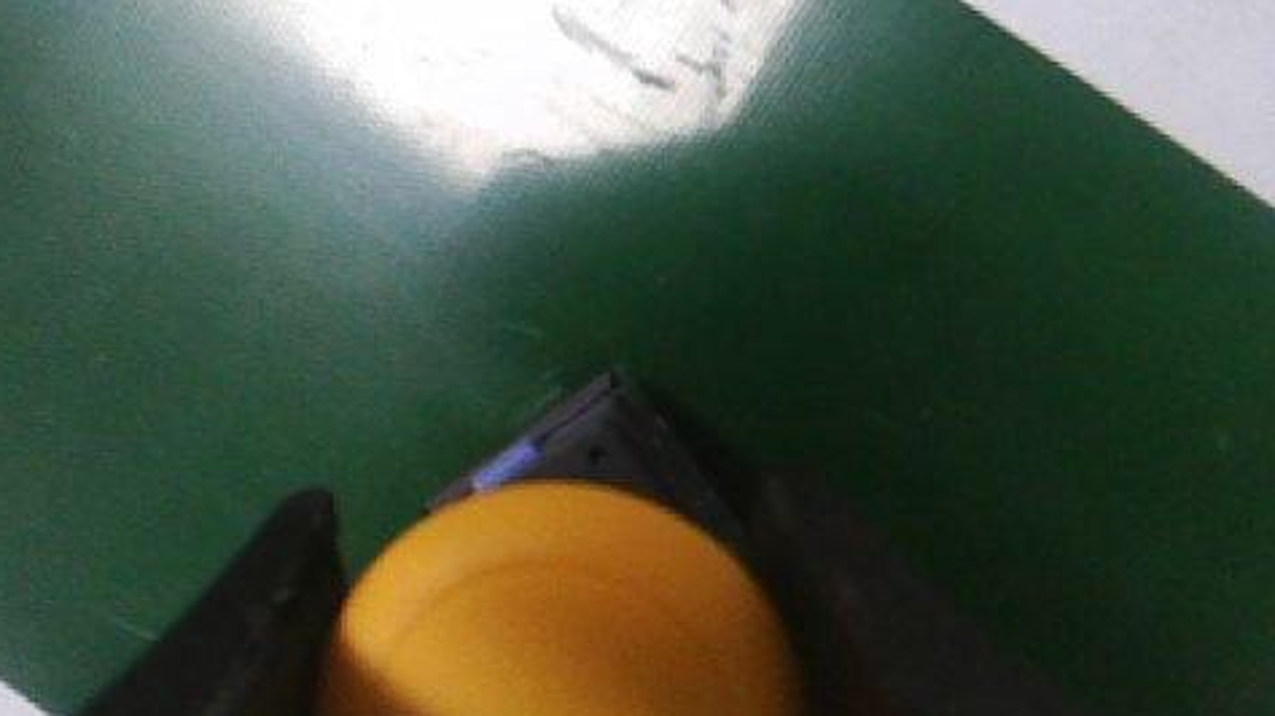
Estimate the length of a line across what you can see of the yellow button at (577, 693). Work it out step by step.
Actual span ≈ 3.5 cm
Edge pixels: (321, 693), (800, 693)
Span in the image = 800 − 321 = 479 px
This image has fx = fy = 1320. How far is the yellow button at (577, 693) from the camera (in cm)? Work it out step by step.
Distance = focal length × actual span ÷ span in the image = 1320 × 3.5 ÷ 479 = 9.6 cm
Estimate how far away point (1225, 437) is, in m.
0.17
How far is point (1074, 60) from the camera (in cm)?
24.1
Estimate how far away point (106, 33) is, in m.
0.18
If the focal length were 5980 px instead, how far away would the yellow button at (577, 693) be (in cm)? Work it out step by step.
Distance = focal length × actual span ÷ span in the image = 5980 × 3.5 ÷ 479 = 43.7 cm
